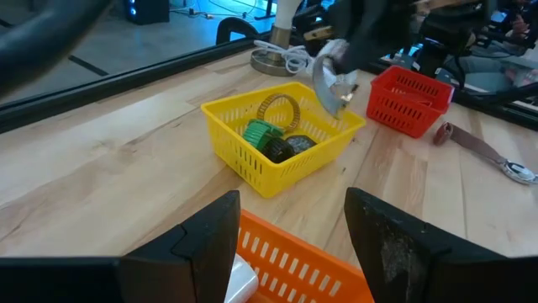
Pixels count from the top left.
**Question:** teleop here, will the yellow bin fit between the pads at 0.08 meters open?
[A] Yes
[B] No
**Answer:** [B]

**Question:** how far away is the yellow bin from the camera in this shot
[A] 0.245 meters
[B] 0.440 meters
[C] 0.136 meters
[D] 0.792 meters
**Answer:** [A]

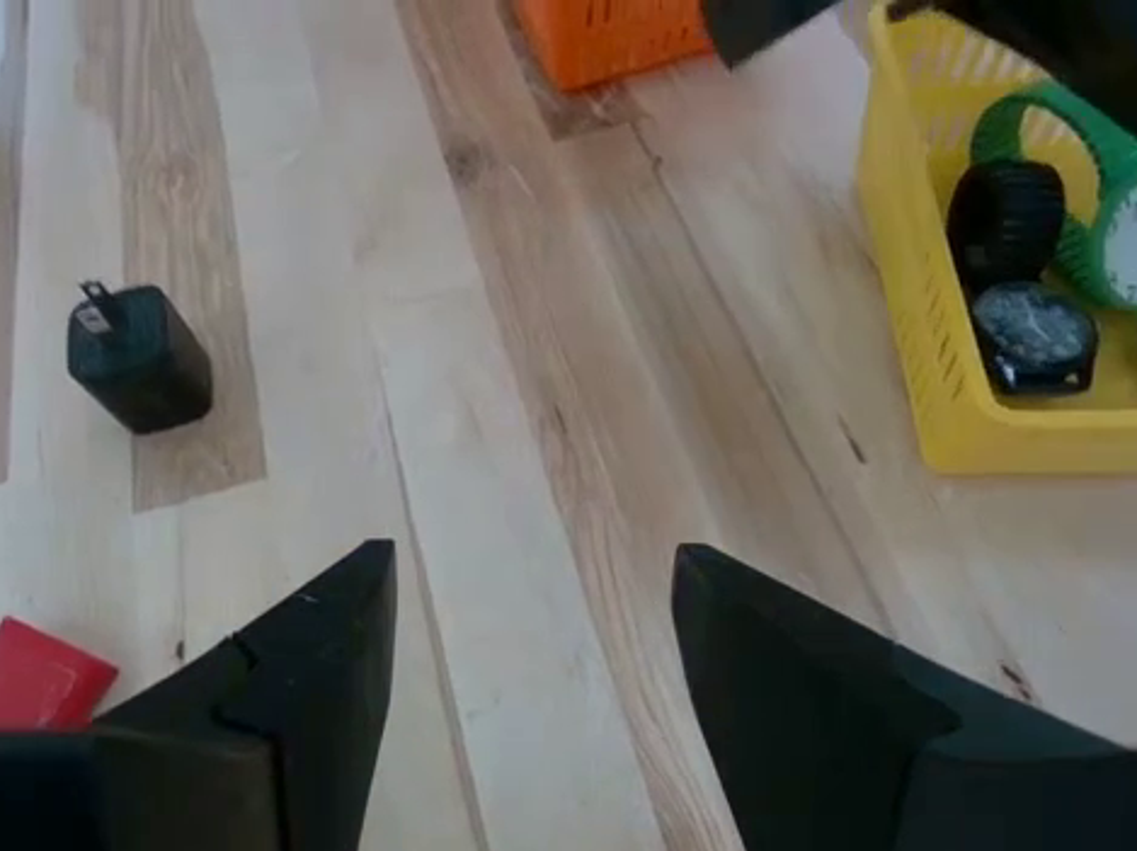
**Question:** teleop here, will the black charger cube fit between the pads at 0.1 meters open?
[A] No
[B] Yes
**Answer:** [B]

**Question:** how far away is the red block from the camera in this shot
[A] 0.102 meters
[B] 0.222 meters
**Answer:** [B]

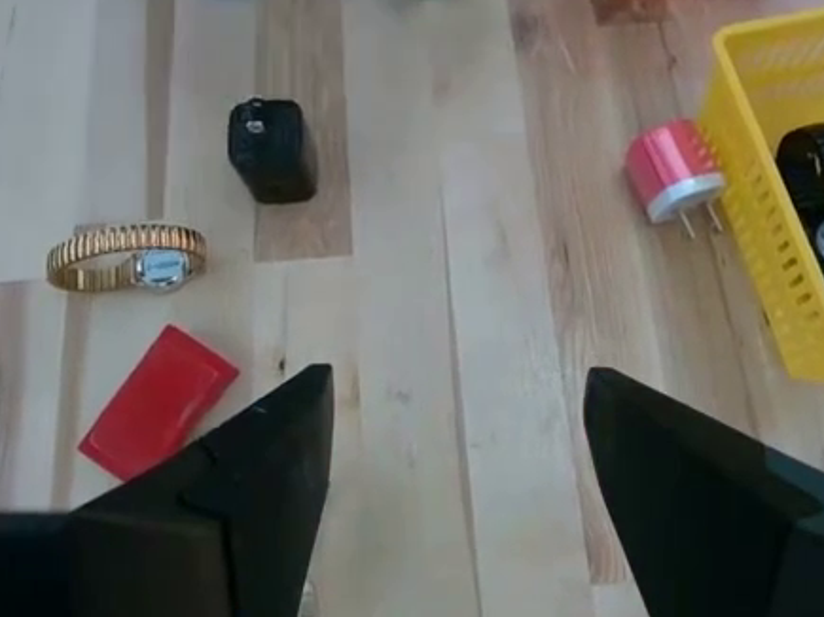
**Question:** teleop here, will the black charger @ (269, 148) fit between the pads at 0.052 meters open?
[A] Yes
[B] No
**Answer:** [A]

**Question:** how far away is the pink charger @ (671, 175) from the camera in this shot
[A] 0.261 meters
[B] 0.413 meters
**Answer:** [A]

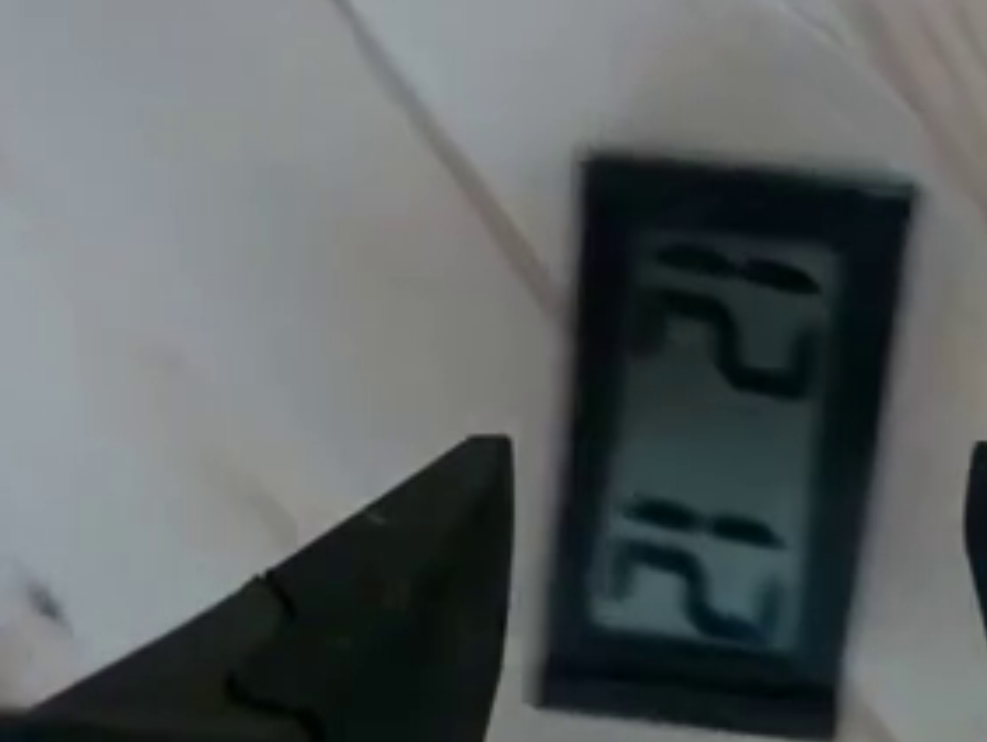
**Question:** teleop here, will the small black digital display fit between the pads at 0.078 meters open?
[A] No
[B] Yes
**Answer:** [B]

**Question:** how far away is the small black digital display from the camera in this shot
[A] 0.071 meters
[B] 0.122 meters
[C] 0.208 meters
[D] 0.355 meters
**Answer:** [B]

